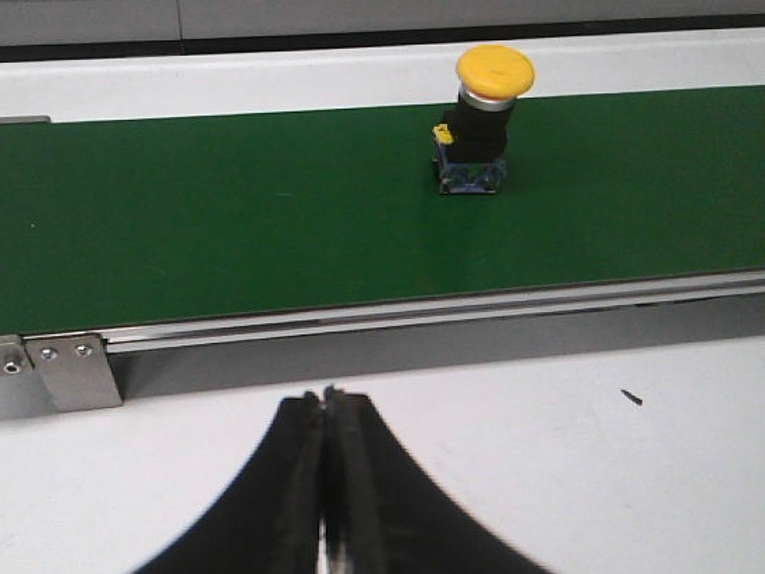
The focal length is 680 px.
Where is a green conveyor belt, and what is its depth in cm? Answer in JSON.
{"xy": [85, 225], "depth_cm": 36.0}
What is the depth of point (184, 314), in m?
0.327
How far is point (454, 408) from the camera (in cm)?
38.6
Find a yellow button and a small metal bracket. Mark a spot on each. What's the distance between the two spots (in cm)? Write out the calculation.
Yellow button: at (496, 71), depth ≈ 33.9 cm
Small metal bracket: at (73, 367), depth ≈ 33.5 cm
Difference across the image ≈ 25.4 cm
Depth difference = 33.9 − 33.5 = 0.4 cm
Straight-line distance = √(difference across the image² + depth difference²) = √(25.4² + 0.4²) = 25.4 cm
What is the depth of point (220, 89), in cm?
54.7
